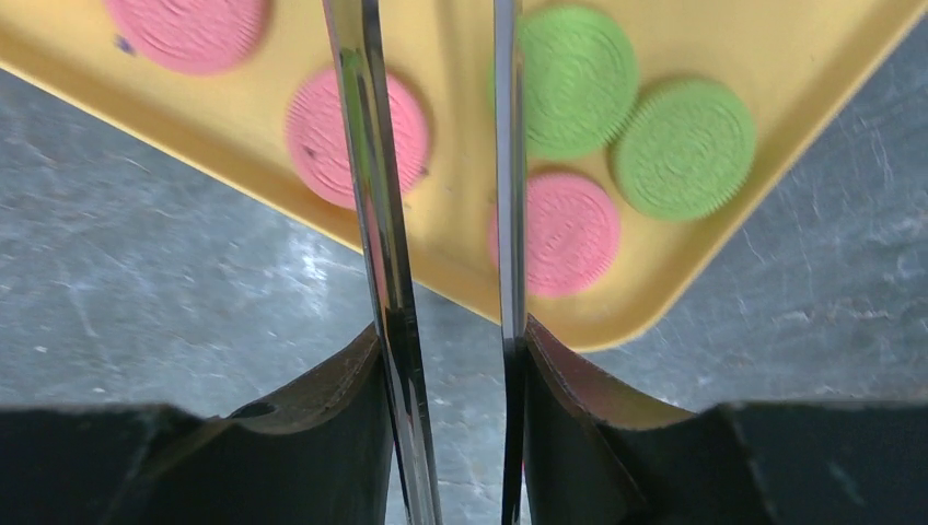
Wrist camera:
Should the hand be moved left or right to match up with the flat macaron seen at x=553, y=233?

Confirmed: right.

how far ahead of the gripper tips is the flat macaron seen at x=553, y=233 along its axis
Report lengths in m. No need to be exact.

0.03 metres or so.

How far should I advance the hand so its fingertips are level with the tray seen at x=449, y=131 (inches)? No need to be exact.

Roughly 2 inches ahead of the tips.

